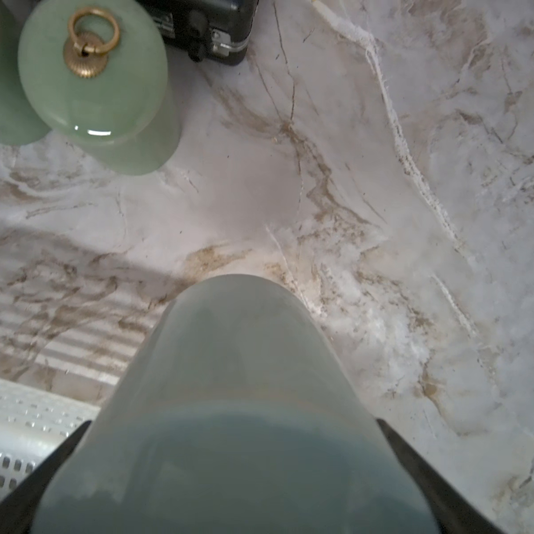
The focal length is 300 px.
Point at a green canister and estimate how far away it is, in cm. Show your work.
Pixel: (91, 50)
Endpoints: (28, 99), (168, 73)
Size in pixels = sqrt((168 - 28)**2 + (99 - 73)**2) = 142 px
True size ~ 7.5 cm
Depth = focal length * true size / size in pixels = 300 * 7.5 / 142 = 15.8 cm
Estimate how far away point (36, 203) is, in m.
0.244
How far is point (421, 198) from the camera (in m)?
0.268
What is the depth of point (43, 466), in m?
0.074
